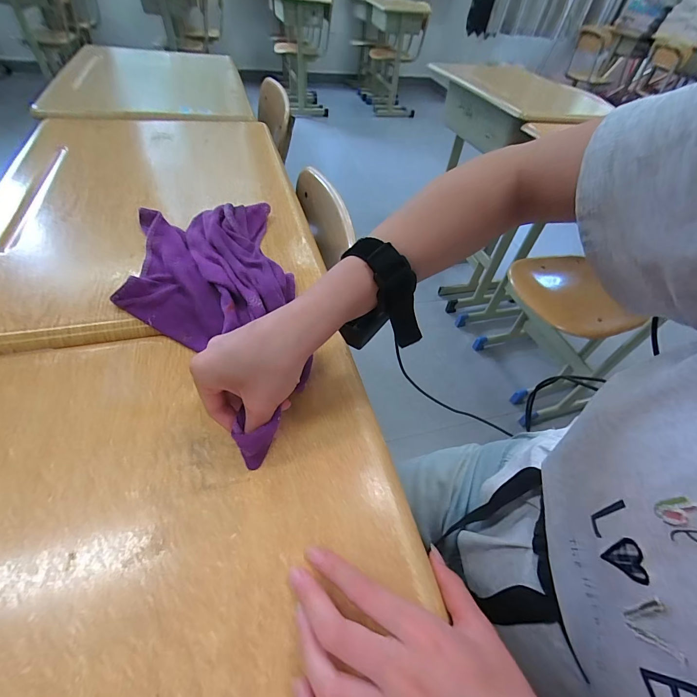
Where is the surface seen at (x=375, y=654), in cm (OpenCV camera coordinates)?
(1.4, 15.7, 17.6)

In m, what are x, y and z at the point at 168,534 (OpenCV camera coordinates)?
(-0.120, 0.124, 0.228)

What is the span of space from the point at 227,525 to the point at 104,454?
0.112 m

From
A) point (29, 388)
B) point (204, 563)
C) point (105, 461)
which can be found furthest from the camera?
point (29, 388)

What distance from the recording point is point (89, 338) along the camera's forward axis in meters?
0.330

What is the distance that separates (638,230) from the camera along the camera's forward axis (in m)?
0.195

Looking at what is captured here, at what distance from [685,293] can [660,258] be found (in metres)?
0.024

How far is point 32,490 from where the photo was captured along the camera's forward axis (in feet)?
0.785

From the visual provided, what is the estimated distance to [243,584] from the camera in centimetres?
21.5

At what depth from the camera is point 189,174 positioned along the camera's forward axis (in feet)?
1.738

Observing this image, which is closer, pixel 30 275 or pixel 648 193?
pixel 648 193

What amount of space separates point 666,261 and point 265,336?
0.778ft

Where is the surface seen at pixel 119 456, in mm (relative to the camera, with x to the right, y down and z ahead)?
(-174, 82, 259)

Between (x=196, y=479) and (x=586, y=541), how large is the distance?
27.5 centimetres

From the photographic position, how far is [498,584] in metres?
0.336

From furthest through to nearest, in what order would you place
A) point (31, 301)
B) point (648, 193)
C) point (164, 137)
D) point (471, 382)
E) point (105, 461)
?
point (471, 382) → point (164, 137) → point (31, 301) → point (105, 461) → point (648, 193)

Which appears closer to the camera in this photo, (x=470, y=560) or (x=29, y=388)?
(x=29, y=388)

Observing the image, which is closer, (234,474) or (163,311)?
(234,474)

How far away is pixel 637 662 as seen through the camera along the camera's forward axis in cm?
18.5

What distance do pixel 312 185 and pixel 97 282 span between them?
1.471 ft

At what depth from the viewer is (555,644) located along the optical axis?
0.285 m

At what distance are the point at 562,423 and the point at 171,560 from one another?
4.260 feet

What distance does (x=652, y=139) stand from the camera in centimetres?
18.4
